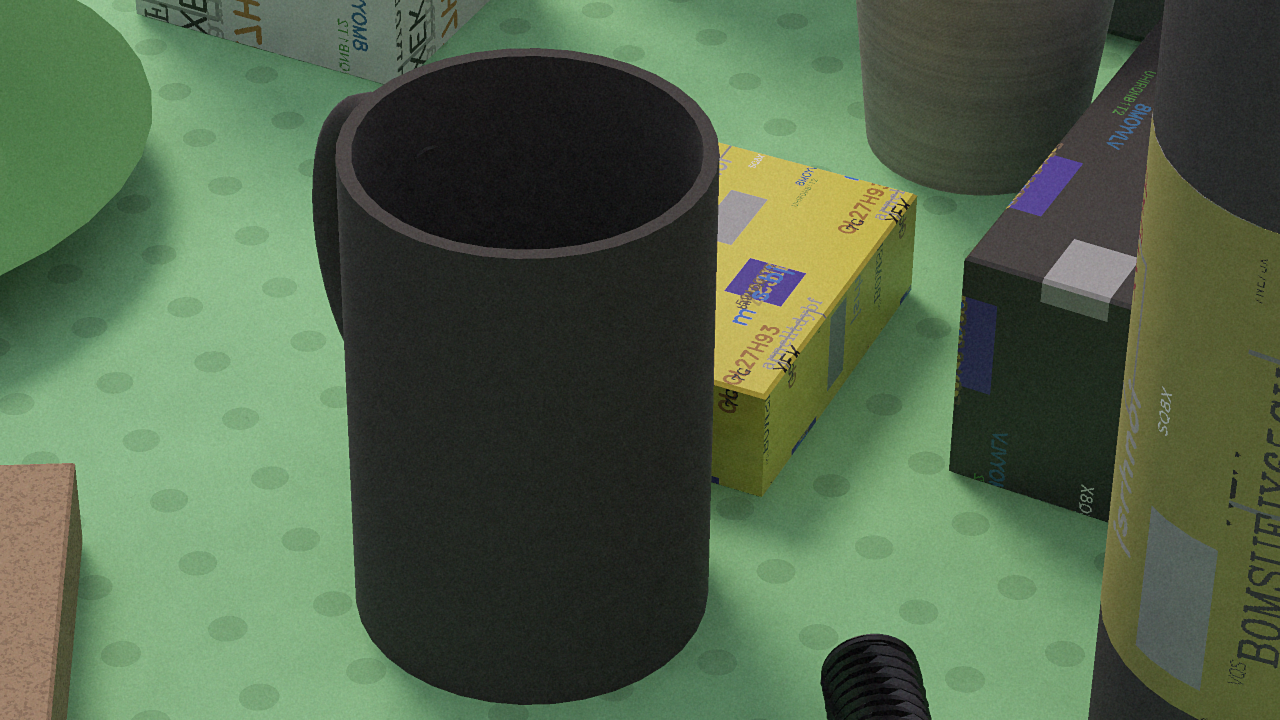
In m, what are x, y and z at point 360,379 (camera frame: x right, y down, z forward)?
(-0.054, 0.004, 0.732)

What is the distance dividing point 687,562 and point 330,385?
0.120 metres

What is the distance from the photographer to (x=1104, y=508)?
0.803 meters

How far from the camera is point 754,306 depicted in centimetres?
82.0

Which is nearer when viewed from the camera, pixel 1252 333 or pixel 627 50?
pixel 1252 333

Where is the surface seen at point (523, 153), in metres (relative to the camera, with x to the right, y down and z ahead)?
(-0.024, -0.042, 0.762)

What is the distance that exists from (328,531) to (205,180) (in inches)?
5.50

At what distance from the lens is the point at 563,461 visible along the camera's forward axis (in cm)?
72.1

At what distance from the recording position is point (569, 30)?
3.168ft

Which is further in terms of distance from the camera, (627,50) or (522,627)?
(627,50)

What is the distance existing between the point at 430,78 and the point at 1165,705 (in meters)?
0.189

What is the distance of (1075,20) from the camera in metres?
0.878

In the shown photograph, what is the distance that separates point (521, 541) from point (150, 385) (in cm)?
14.3

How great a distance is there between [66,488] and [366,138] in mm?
104

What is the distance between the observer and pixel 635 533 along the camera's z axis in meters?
0.739

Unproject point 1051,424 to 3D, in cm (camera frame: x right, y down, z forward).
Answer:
(8.7, 1.4, 79.7)

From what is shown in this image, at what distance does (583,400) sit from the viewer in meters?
0.713

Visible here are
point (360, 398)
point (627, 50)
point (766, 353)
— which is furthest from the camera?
point (627, 50)

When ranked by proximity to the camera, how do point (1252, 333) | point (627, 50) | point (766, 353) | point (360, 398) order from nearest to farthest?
point (1252, 333), point (360, 398), point (766, 353), point (627, 50)

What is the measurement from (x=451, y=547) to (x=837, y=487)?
11.2 cm

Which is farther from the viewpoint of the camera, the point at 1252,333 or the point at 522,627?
the point at 522,627

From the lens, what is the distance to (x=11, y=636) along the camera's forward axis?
0.738 m

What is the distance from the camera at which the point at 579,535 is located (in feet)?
2.403
